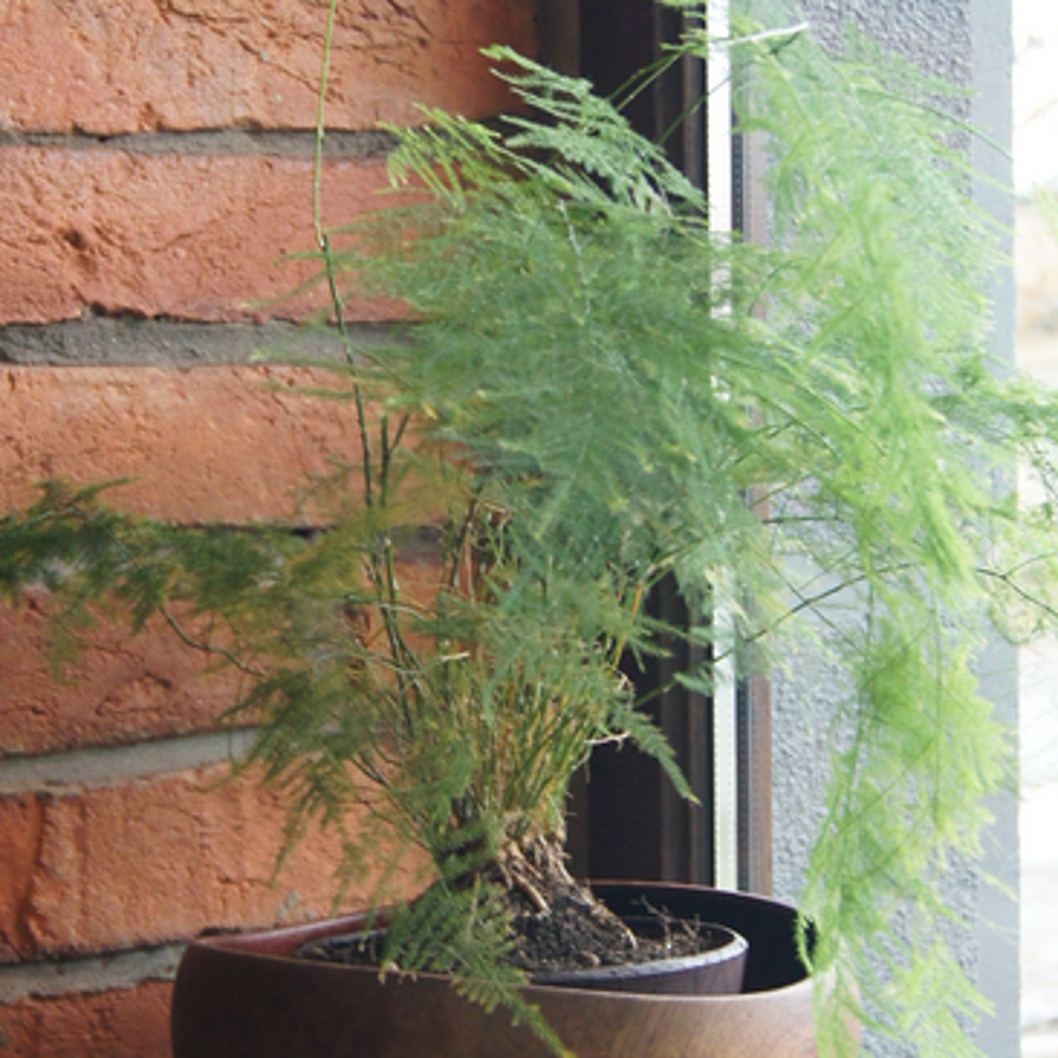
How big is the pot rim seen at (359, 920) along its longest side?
Approx. 21.7 cm

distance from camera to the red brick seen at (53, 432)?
Approx. 101.6 cm

